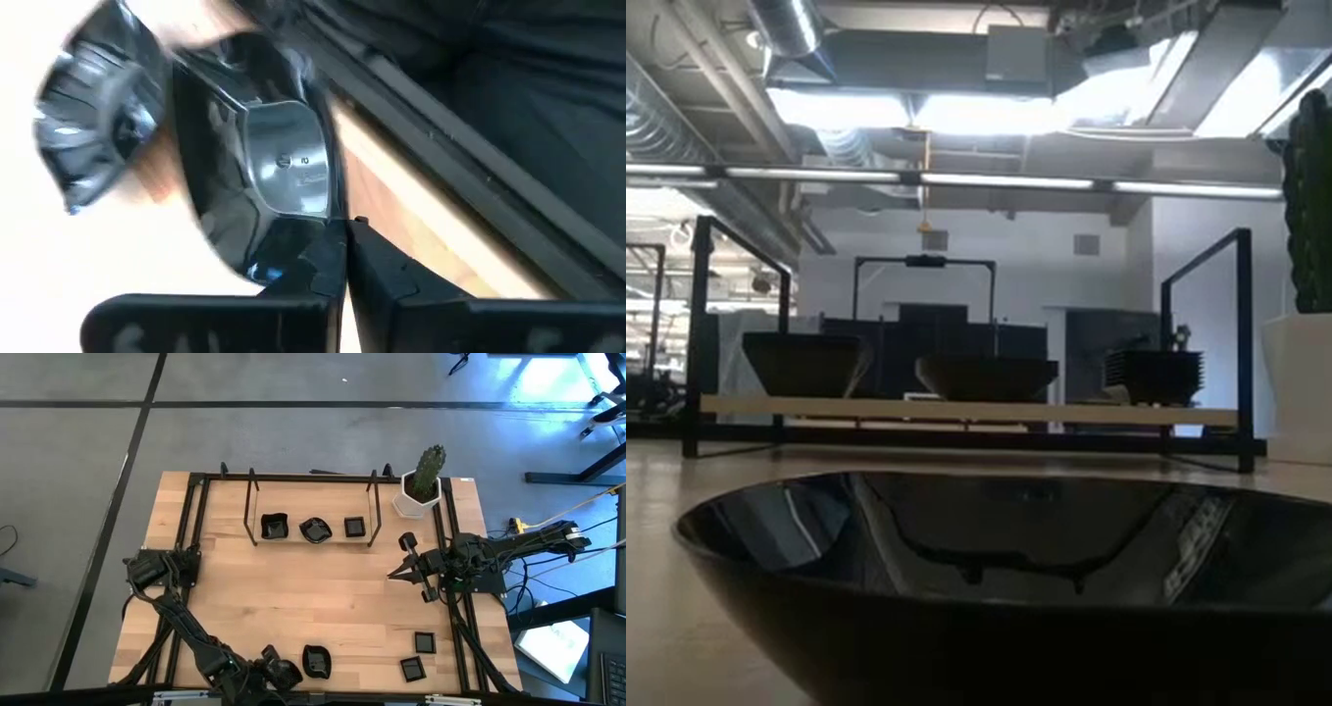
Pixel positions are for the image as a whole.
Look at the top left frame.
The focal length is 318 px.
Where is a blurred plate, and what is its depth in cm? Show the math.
Location: (98, 117)
Endpoints: (48, 166), (152, 34)
Size in the image = sqrt((152 - 48)**2 + (166 - 34)**2) = 168 px
Real size ~ 8.2 cm
Distance from the camera = focal length * real size / size in the image = 318 * 8.2 / 168 = 15.5 cm
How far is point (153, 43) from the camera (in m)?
0.144
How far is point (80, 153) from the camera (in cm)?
14.9
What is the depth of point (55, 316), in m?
0.170
